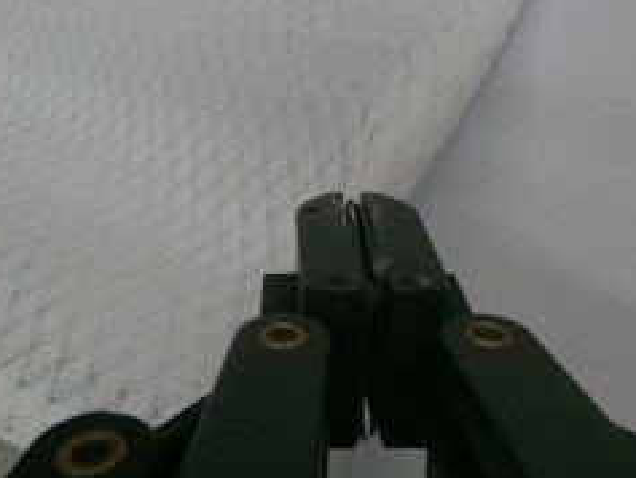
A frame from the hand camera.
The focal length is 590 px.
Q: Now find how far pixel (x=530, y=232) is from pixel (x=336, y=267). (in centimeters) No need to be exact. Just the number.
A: 6
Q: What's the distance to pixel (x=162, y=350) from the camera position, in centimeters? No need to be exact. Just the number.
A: 11
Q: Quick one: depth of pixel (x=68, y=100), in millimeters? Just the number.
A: 162
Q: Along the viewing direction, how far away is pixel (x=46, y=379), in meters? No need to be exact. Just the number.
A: 0.11
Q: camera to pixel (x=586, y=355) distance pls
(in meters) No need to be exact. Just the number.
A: 0.11
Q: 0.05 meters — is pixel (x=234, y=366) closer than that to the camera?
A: nope
